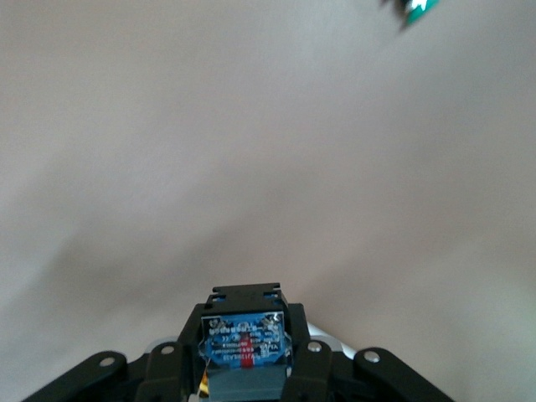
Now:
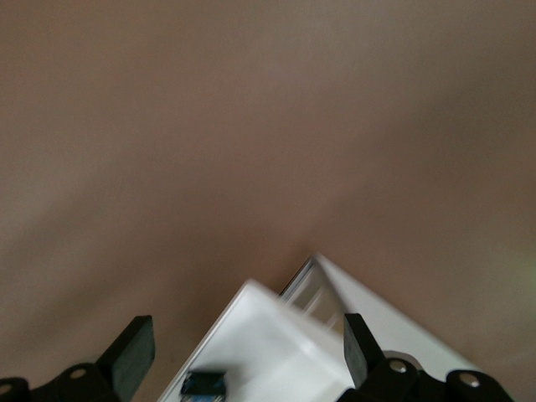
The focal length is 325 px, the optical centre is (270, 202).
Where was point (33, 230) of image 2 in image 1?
[52, 304]
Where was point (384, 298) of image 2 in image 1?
hidden
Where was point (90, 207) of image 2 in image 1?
[97, 284]
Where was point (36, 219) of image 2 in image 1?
[53, 295]
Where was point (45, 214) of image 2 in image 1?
[60, 291]
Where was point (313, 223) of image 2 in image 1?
[301, 292]
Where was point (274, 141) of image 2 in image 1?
[258, 222]
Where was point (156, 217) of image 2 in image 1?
[155, 291]
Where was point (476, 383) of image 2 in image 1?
on the gripper
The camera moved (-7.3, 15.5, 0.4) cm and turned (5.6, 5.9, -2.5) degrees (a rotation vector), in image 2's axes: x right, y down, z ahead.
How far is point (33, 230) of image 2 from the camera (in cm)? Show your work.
In image 1: (52, 304)
Lens distortion: small
Without the rotation = (52, 304) rotated by (-5.6, -5.9, 2.5) degrees = (-16, 339)
Shift in y = 339 - 230 = 109 px
Pixels from centre = 339 - 202 = 137 px
Depth = (focal length · move down - pixels from centre · move ahead) / shift = (325 · 15.5 - 137 · 0.4) / 109 = (5037.5 - 54.8) / 109 = 4982.7 / 109 = 45.7 cm
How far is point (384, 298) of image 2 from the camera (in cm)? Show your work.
In image 1: hidden, so can't triangulate
Estimated depth ≈ 50.3 cm
